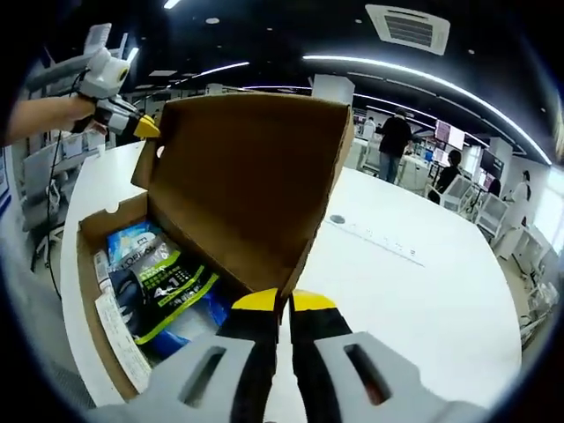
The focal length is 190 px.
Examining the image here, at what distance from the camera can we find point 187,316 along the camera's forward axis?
0.495ft

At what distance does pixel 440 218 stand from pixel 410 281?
492mm

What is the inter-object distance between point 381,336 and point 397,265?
17.4cm

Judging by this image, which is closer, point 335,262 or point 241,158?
point 241,158

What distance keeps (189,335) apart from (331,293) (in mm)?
203

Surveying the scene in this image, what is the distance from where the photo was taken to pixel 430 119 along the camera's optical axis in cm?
382.5

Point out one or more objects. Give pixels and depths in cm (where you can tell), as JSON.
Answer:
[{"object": "green-and-black packet", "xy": [172, 283], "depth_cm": 16.5}, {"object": "table", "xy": [423, 300], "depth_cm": 23.1}, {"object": "white power strip", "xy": [379, 242], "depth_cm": 37.8}, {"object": "brown cardboard shoe box", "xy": [88, 264]}]

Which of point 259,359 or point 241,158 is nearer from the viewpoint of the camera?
point 259,359

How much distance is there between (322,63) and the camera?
371.8 cm

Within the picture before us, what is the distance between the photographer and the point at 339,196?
581 mm

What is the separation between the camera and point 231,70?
4574mm

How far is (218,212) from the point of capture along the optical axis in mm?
183

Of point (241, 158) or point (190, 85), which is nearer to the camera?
point (241, 158)

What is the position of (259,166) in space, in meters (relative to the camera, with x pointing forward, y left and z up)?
(0.166, 0.021, 0.039)

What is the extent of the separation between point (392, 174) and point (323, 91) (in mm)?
3750

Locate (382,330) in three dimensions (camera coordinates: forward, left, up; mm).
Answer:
(191, -141, -172)

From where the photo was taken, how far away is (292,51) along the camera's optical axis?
3171 millimetres

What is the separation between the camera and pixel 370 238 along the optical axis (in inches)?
15.43
